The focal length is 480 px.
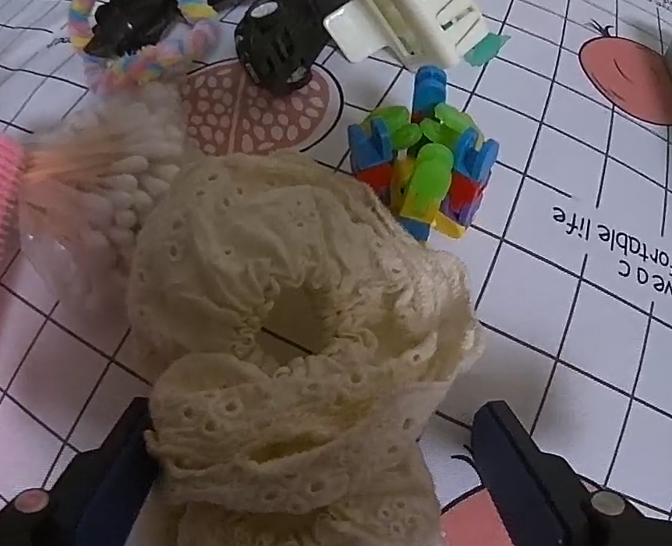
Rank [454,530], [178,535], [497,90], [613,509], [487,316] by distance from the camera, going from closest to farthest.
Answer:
[613,509] < [178,535] < [454,530] < [487,316] < [497,90]

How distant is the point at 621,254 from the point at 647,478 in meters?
0.07

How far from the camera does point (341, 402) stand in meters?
0.08

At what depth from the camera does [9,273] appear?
0.14 m

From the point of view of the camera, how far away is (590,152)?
0.524ft

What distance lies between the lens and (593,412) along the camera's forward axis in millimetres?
121

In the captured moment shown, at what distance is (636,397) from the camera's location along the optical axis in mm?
122

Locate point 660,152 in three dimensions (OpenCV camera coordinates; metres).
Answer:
(0.135, -0.050, 0.162)

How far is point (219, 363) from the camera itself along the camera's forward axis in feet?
0.30

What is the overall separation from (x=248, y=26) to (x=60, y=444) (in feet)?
0.47

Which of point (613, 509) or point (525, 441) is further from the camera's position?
point (525, 441)

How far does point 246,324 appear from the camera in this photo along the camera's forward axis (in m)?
0.09

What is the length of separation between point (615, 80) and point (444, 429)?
172 millimetres

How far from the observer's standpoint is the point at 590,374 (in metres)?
0.13

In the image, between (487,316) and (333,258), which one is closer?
(333,258)

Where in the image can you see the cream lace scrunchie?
(299,396)

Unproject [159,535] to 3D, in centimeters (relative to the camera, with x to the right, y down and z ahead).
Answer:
(-3.9, 5.9, 9.0)

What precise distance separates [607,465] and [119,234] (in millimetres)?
148
